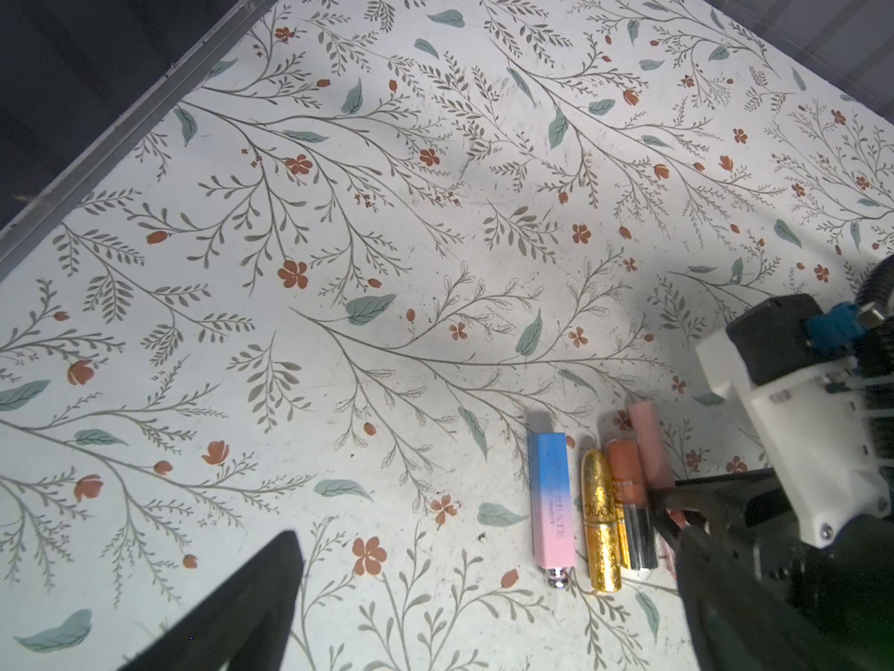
- TCP lateral offset to the gold lipstick seen at (x=600, y=508): Right: 6.9 cm
- the gold lipstick seen at (x=600, y=508) observed depth: 22.7 cm
